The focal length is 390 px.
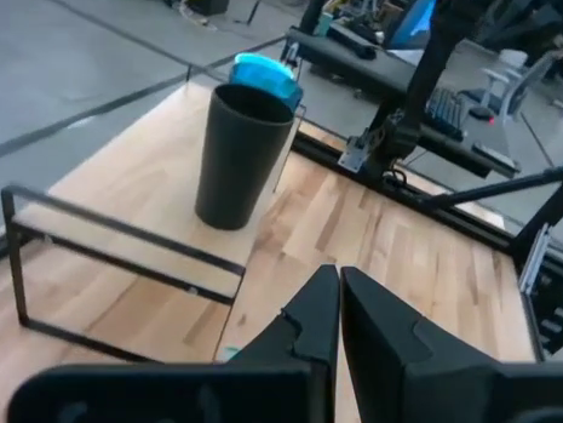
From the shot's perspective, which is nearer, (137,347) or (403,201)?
(137,347)

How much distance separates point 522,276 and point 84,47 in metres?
2.950

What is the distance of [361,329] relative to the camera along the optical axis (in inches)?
3.10

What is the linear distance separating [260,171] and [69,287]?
0.908 ft

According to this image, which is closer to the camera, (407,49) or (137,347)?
(137,347)

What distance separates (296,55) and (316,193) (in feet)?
1.974

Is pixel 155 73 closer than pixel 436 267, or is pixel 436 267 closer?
pixel 436 267

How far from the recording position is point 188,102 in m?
0.591

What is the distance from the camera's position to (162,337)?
432 mm

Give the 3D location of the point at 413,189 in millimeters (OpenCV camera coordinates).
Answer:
(302, -50, 881)

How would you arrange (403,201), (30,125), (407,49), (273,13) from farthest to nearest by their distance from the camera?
(273,13) → (30,125) → (407,49) → (403,201)

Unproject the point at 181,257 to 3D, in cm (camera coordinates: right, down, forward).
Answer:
(-9.0, 4.1, 35.8)

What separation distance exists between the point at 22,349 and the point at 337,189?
593 mm

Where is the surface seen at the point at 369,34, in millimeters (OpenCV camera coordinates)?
(296, -590, 1291)

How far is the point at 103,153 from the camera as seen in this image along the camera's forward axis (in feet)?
1.441

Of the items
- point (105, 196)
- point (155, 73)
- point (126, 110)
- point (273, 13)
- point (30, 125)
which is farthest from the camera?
point (273, 13)

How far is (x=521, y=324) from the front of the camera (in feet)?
2.193

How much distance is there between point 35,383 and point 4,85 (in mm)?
2613

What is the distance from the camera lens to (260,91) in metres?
0.364

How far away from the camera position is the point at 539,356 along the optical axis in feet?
2.014

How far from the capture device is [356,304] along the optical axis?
0.268 ft

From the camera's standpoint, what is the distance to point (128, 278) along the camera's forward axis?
1.636ft

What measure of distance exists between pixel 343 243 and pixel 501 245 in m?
0.397
